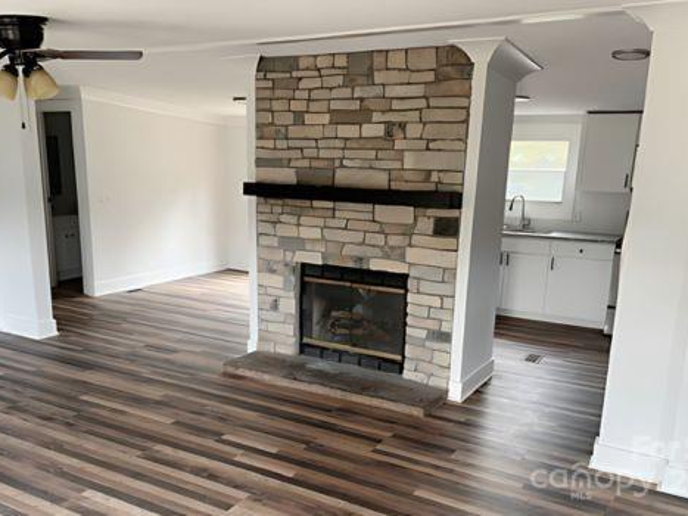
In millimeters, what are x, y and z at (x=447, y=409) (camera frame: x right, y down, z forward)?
(665, 977, 3552)

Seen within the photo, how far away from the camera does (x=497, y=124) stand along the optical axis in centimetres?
354

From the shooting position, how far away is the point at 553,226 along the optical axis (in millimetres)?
6383

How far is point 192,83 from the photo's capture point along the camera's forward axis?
16.1 ft

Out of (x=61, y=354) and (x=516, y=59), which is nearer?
(x=516, y=59)

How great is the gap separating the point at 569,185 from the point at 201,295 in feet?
14.6

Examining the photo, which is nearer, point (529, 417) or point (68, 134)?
point (529, 417)

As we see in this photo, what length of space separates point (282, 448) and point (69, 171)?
5.57 meters

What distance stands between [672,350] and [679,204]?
0.70 m

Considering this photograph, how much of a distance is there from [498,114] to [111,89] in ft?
13.6

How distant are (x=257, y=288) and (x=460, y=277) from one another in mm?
1597

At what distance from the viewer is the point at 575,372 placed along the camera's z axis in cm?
435

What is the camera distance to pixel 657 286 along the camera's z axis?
2661 mm

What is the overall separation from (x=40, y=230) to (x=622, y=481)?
4.65 metres

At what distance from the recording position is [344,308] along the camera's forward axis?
411cm

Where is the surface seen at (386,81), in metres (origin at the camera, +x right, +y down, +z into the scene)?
(0.28, -1.15, 3.57)

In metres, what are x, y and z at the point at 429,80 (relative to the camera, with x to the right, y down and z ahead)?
(0.53, -1.11, 3.44)

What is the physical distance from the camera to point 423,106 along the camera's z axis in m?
3.49

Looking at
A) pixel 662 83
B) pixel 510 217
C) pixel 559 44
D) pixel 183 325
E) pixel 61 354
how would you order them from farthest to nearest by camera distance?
1. pixel 510 217
2. pixel 183 325
3. pixel 61 354
4. pixel 559 44
5. pixel 662 83

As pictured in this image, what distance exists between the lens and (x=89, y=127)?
5917mm

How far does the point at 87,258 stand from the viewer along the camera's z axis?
6.23 m

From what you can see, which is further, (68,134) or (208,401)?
(68,134)

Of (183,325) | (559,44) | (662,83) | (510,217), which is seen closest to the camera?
(662,83)
